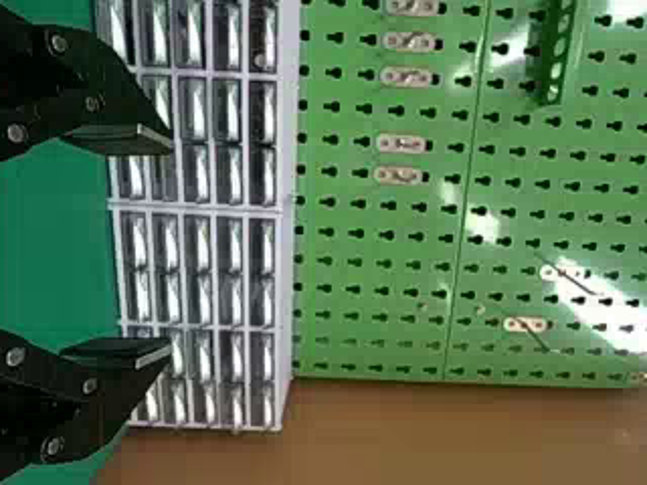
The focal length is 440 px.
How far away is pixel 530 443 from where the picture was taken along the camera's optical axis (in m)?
0.728

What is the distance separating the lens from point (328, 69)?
2.403ft

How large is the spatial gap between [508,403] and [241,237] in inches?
24.27

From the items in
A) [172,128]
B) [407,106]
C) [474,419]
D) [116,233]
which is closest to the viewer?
[172,128]

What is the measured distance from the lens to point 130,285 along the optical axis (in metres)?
0.671

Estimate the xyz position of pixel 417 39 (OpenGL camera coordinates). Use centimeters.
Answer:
(15.5, 33.5, -70.9)

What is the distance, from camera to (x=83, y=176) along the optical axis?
1.911ft

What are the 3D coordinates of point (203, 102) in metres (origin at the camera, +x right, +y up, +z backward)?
(-0.158, 0.186, -0.591)

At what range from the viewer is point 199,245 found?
63.7 centimetres

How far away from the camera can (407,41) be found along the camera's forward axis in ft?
2.332

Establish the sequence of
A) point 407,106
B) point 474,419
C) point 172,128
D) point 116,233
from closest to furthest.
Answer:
1. point 172,128
2. point 116,233
3. point 407,106
4. point 474,419

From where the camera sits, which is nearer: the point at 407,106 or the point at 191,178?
the point at 191,178

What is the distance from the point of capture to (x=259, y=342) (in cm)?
67.9

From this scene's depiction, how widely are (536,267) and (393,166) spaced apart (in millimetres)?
335

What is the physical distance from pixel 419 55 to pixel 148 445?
2.533 feet

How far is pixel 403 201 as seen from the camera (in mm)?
781

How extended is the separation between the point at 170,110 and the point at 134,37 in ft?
0.314

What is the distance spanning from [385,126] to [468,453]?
22.52 inches

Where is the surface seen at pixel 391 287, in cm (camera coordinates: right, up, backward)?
(13.0, -8.7, -82.6)

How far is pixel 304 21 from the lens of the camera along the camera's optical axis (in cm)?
71.6

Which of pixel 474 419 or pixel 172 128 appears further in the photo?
pixel 474 419

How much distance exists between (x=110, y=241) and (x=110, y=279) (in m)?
0.056

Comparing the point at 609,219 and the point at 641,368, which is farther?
the point at 641,368
